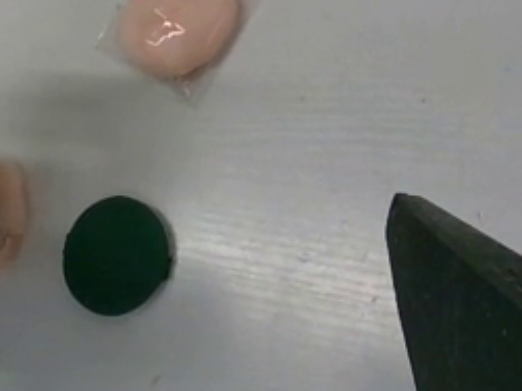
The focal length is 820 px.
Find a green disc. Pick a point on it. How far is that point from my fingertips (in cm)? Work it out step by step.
Where the fingertips would meet: at (150, 216), depth ≈ 14.9 cm
Green disc: at (119, 254), depth ≈ 36.0 cm
Forward = object depth - fingertip depth = 36.0 - 14.9 = 21.1 cm
Right of the fingertips ≈ -2.2 cm
Down from the fingertips ≈ 4.4 cm
Total distance = √(forward² + right² + down²) = √(21.1² + (-2.2)² + 4.4²) = 21.7 cm
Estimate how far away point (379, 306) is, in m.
0.32
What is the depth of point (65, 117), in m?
0.40
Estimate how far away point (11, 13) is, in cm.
43.6
